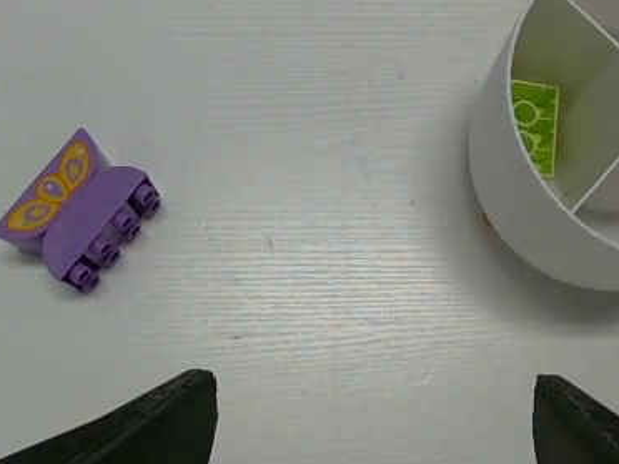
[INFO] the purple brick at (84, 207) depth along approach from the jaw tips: 14.4 cm
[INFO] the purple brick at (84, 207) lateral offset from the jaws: left 13.9 cm
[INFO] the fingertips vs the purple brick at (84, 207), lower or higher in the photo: lower
